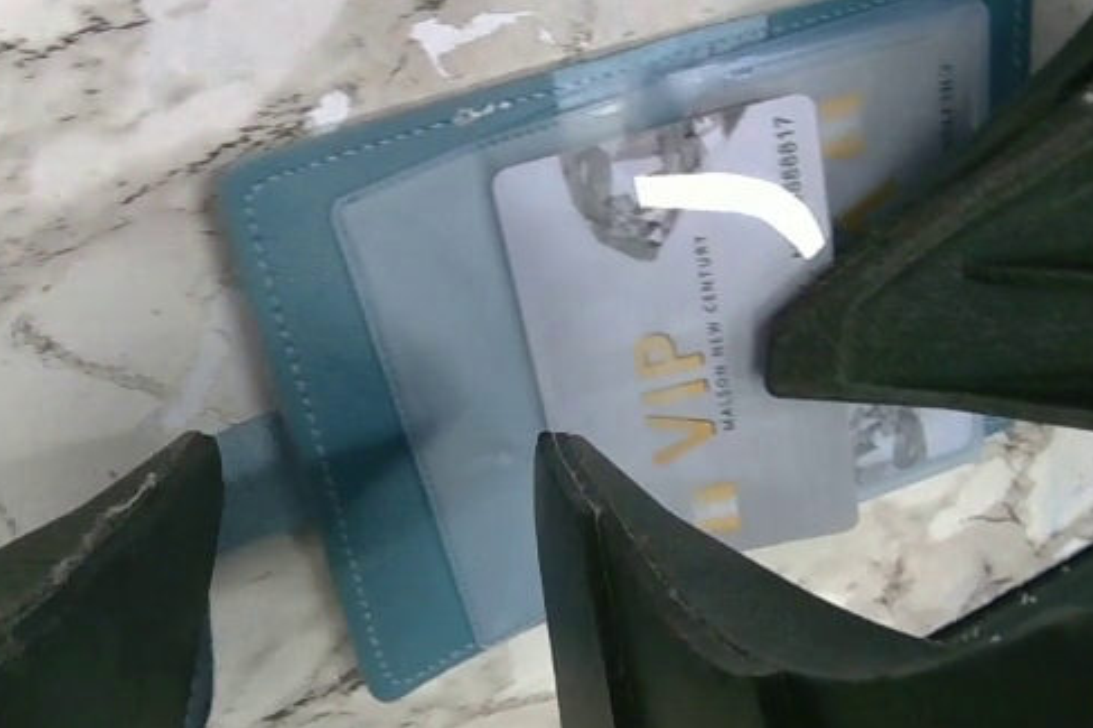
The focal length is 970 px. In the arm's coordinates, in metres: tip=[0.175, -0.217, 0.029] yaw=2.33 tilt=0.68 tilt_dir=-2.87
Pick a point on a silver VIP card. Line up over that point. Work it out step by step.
Silver VIP card: pixel (652, 287)
Spot straight below the gripper: (346, 414)
Gap right in the picture ~ 0.053 m
Gap up in the picture ~ 0.020 m
Picture right, in the arm's axes = (cos(yaw), sin(yaw)) = (cos(2.33), sin(2.33)) = (-0.688, 0.725)
Picture up, in the arm's axes = (-sin(yaw), cos(yaw)) = (-0.725, -0.688)
Move = gap right * picture right + gap up * picture up = 0.053 * (-0.688, 0.725) + 0.020 * (-0.725, -0.688) = (-0.051, 0.025) m
New position = tip + move = (0.175, -0.217) + (-0.051, 0.025) = (0.124, -0.192) m
Length of the move = sqrt((-0.051)**2 + 0.025**2) = 0.057 m
Lined up to begin with (within 0.02 m)? 0.057 >= 0.02, so no
